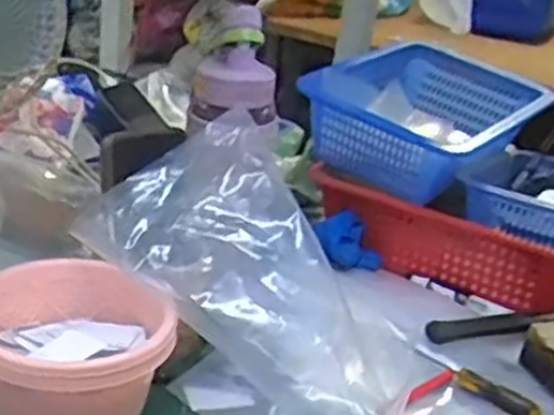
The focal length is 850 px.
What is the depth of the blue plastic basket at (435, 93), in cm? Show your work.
Edge pixels: (297, 81), (553, 98)
Actual size: about 28.6 cm
Size in the image = sqrt((553 - 297)^2 + (98 - 81)^2) = 257 px
Depth = focal length * actual size / size in the image = 850 * 28.6 / 257 = 94.6 cm
